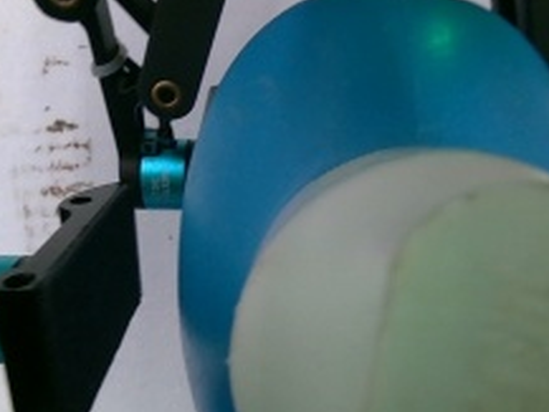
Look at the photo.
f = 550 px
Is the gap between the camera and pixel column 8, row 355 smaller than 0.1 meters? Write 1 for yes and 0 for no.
1
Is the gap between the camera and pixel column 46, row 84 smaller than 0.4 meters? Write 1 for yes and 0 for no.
1
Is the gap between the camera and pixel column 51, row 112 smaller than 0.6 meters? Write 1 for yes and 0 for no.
1
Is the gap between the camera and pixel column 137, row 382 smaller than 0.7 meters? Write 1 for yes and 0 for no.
1
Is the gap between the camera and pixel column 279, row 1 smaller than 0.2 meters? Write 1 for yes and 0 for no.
0
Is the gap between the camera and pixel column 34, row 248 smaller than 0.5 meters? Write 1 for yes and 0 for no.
1
